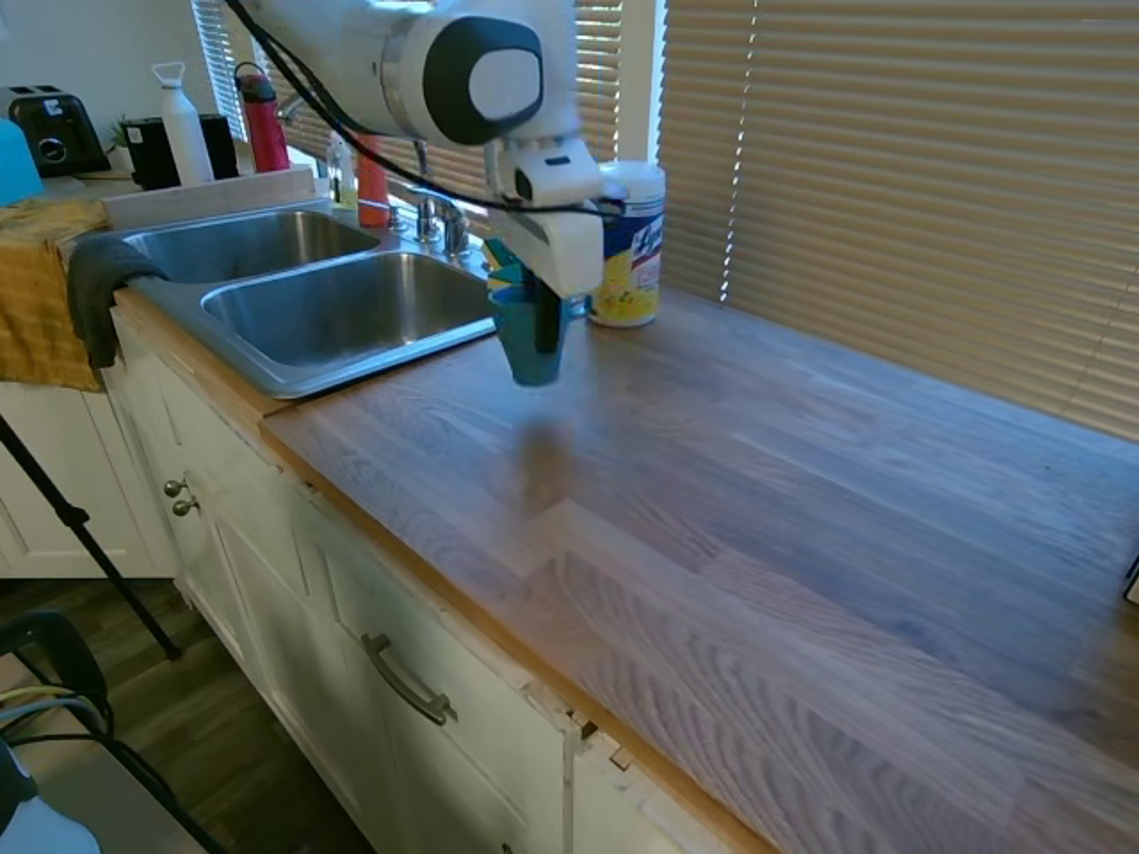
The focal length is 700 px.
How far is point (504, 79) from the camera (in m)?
0.502
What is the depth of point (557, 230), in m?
0.569
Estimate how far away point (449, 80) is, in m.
0.480
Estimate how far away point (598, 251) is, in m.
0.588
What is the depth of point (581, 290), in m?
0.597
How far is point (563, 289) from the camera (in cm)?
59.5
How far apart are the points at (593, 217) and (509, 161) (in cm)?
8.4
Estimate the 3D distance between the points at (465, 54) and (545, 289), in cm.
23.5
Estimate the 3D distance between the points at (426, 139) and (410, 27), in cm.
7.4
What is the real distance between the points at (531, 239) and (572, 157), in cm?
8.4
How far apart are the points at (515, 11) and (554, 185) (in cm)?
12.3
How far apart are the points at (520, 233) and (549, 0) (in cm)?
19.6
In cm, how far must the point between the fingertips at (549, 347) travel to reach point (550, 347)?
1.0
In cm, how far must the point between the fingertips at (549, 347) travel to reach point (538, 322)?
3.6
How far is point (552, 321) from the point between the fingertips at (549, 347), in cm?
4.0
